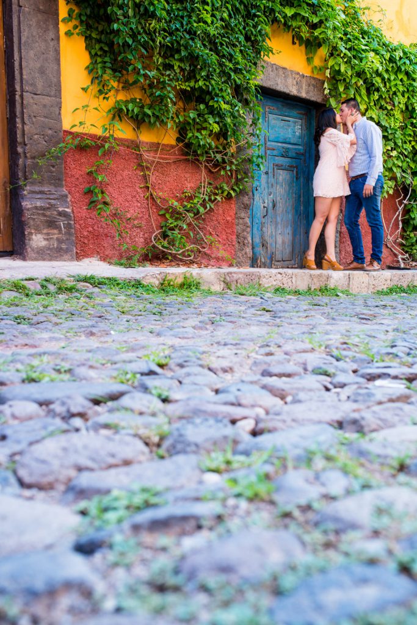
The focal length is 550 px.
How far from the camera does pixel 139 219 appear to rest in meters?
5.81

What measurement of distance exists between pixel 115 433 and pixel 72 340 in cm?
125

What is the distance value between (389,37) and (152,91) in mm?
5048

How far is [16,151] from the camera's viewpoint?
16.2ft

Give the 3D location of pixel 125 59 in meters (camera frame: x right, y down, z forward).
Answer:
(-0.81, -2.47, 5.39)

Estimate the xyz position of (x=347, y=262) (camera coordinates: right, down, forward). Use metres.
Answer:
(2.07, -0.74, 8.25)

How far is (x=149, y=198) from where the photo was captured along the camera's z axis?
588 cm

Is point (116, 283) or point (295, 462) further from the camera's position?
point (116, 283)

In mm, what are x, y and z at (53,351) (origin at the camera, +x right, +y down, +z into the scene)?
(-610, 153, 2172)

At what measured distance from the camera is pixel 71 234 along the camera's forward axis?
513cm

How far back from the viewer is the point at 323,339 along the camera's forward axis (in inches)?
103

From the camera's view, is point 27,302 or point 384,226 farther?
point 384,226

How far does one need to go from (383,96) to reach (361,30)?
958 millimetres

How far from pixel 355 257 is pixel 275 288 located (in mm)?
1738

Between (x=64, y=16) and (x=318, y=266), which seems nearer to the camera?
(x=64, y=16)

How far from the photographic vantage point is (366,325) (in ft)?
10.6

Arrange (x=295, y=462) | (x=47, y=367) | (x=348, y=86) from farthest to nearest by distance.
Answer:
(x=348, y=86), (x=47, y=367), (x=295, y=462)

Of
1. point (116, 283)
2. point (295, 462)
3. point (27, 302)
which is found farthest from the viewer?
point (116, 283)

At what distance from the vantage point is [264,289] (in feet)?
17.4

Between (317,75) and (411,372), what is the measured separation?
21.6ft

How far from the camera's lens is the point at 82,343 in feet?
7.80

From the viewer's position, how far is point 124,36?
5.22 metres

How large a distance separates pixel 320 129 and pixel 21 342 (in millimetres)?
5456
